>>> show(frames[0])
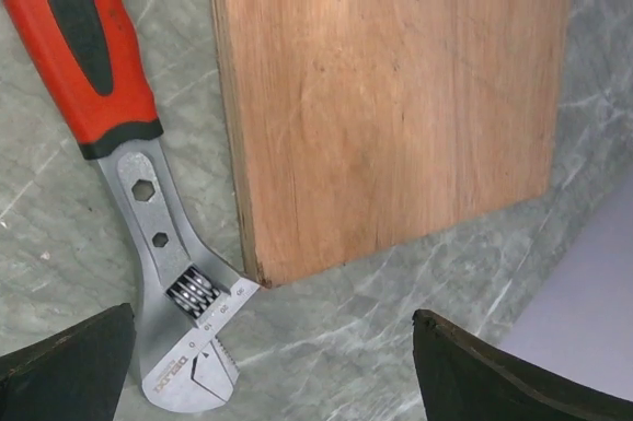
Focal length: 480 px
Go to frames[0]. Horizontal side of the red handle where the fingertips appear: right
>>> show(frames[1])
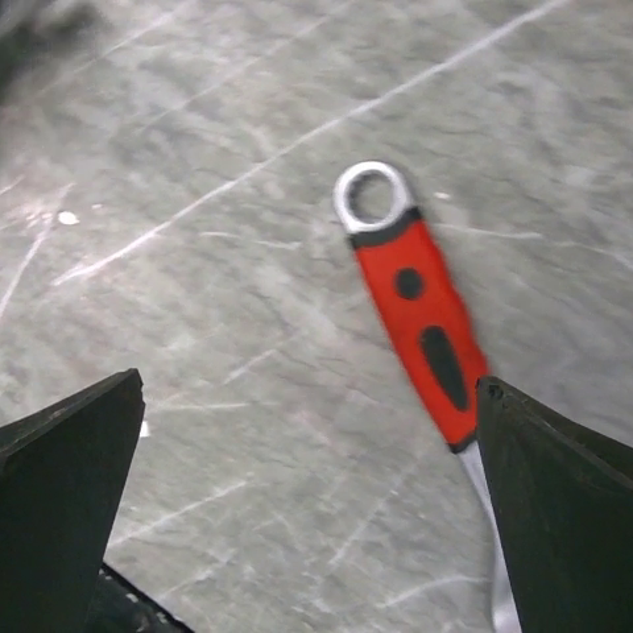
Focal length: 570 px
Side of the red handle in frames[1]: right.
